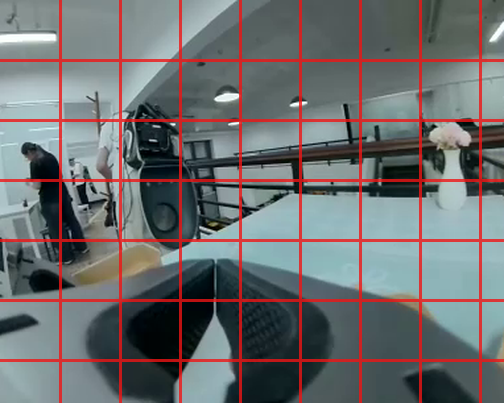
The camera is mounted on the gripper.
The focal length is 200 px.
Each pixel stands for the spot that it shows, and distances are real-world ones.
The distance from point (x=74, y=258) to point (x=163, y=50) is 2.78m.
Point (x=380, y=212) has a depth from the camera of 0.70m.
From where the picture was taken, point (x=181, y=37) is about 1.42m away.
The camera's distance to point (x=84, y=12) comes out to 1.40m.
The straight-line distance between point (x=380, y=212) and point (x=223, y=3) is 1.68m.
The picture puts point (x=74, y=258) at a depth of 1.91m.
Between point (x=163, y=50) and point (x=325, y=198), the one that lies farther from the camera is point (x=163, y=50).
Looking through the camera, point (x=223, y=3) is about 1.03m away.
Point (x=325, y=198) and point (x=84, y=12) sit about 3.76m from each other.
